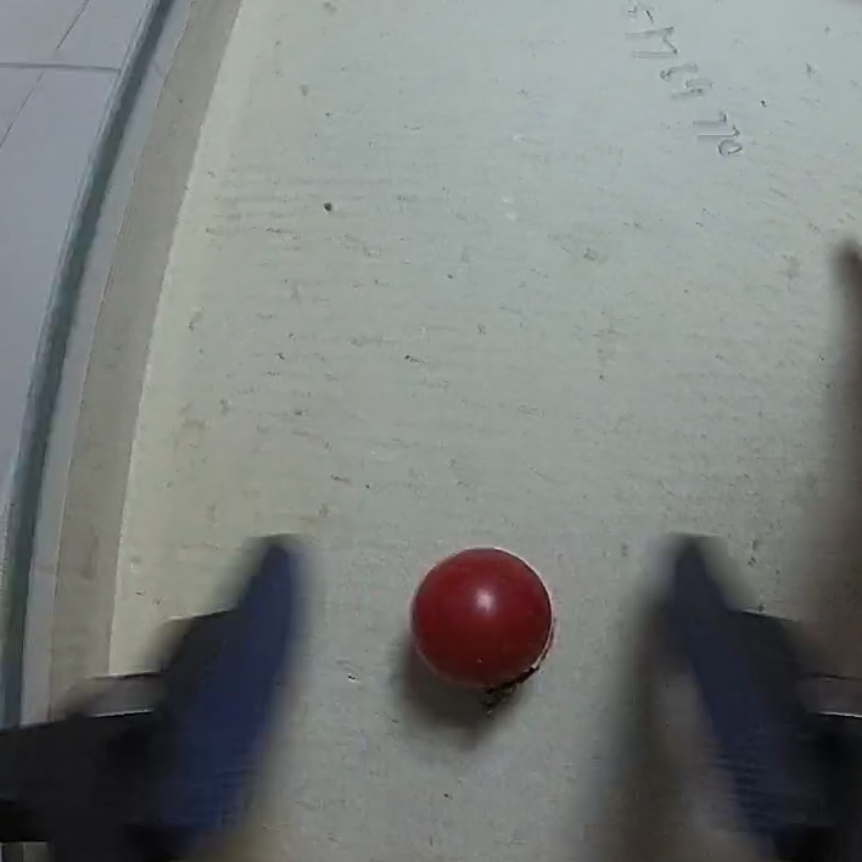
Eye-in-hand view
Does the small red fruit seen at (485,620) measure less than 12 mm from side to side? Write 1 for yes and 0 for no.
Answer: 0
For the small red fruit seen at (485,620) and the tray seen at (477,219), which is farther from the camera?
Answer: It's the tray.
